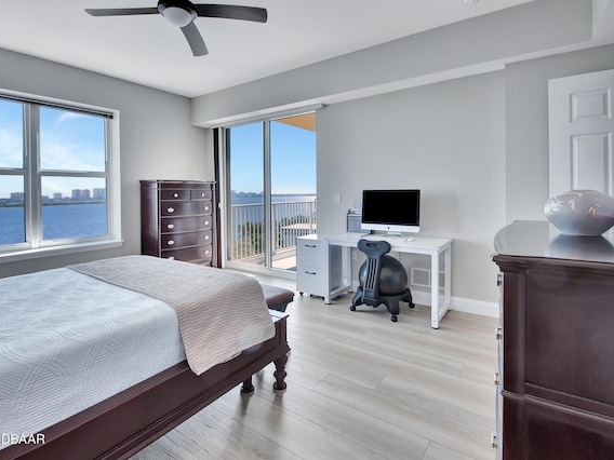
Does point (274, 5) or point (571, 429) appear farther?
point (274, 5)

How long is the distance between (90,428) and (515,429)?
4.22 feet

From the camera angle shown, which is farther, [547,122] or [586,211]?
[547,122]

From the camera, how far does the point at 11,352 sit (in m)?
1.07

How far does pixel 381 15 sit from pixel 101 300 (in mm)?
2904

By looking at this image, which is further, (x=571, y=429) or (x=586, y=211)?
(x=586, y=211)

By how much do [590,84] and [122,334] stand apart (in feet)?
10.8

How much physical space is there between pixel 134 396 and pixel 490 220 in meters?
3.08

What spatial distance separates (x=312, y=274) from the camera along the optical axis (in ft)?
12.1

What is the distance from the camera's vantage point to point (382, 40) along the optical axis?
3.20m

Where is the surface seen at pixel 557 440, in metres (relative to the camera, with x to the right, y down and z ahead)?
(0.55, 0.47, 0.74)

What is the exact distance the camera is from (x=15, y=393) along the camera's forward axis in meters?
0.98

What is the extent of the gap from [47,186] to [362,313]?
12.2ft

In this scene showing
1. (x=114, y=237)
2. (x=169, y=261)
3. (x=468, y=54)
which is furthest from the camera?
(x=114, y=237)

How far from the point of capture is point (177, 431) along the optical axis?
1.63 metres

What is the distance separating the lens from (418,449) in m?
1.51

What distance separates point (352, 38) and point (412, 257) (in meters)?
2.25

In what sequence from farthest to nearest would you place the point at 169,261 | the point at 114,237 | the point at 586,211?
the point at 114,237
the point at 169,261
the point at 586,211

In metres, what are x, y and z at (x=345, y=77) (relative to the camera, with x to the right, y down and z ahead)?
(0.40, -1.61, 3.50)

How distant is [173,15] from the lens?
2156mm

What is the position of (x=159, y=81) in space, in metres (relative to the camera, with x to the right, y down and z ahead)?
(-1.92, -1.93, 4.30)

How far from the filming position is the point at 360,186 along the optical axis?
3852 millimetres

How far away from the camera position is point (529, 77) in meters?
2.74
